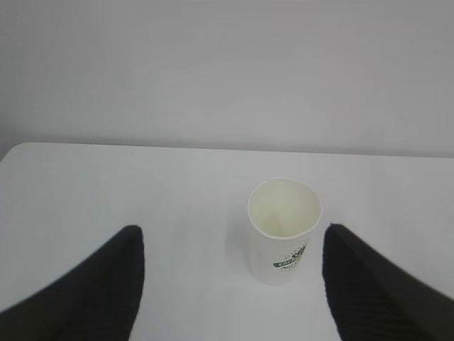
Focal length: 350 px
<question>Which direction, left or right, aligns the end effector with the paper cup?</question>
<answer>Right.</answer>
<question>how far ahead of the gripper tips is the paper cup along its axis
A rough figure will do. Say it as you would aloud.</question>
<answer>Twenty-nine centimetres.</answer>
